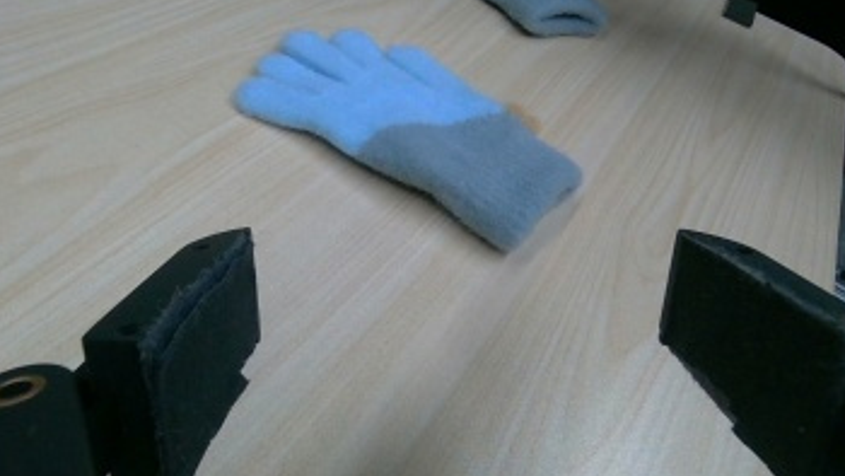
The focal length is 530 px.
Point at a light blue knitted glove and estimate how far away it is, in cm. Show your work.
Location: (368, 97)
Edge pixels: (279, 52), (558, 201)
Span in pixels = √((558 − 279)² + (201 − 52)²) = 316 px
Real span ≈ 13.1 cm
Depth = focal length × real span / span in pixels = 530 × 13.1 / 316 = 22.0 cm
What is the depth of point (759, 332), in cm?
7.5
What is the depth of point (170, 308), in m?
0.069
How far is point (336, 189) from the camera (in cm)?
18.8
